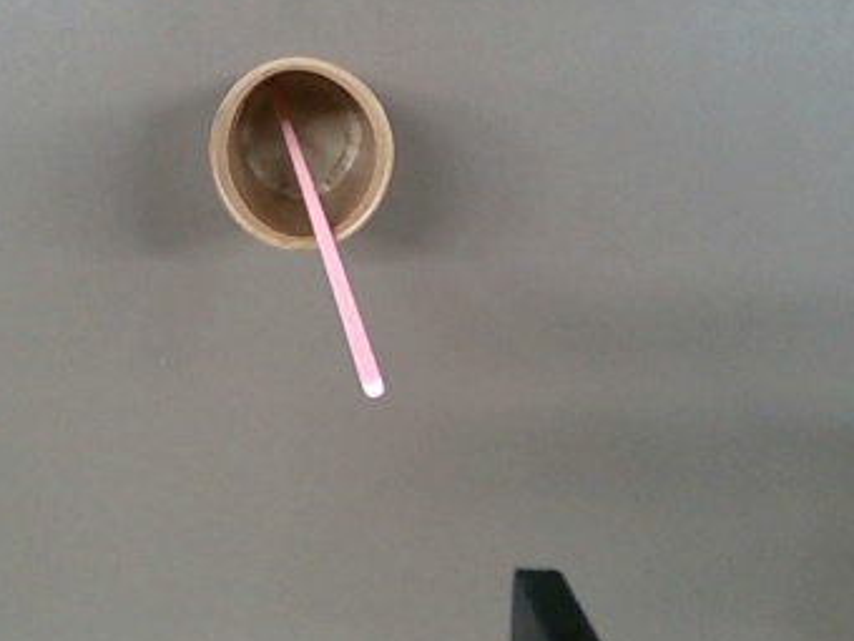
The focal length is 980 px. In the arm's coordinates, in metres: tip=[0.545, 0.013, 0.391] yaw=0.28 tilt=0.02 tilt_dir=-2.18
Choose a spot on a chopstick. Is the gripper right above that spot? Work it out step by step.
Chopstick: at (335, 272)
Going straight down, the gripper lands at: (285, 252)
Error right in the picture ~ 0.024 m
Error up in the picture ~ 0.015 m (measured in the arm's xy plane; from this camera angle, the point appears below the landing spot)
Picture right, in the arm's axes = (cos(yaw), sin(yaw)) = (cos(0.28), sin(0.28)) = (0.961, 0.276)
Picture up, in the arm's axes = (-sin(yaw), cos(yaw)) = (-0.276, 0.961)
Move = error right * picture right + error up * picture up = 0.024 * (0.961, 0.276) + 0.015 * (-0.276, 0.961) = (0.019, 0.021) m
Target = tip + move = (0.545, 0.013) + (0.019, 0.021) = (0.564, 0.034) m
Distance to move = sqrt(0.019**2 + 0.021**2) = 0.028 m
Lined up (within 0.02 m)? 0.028 >= 0.02, so no
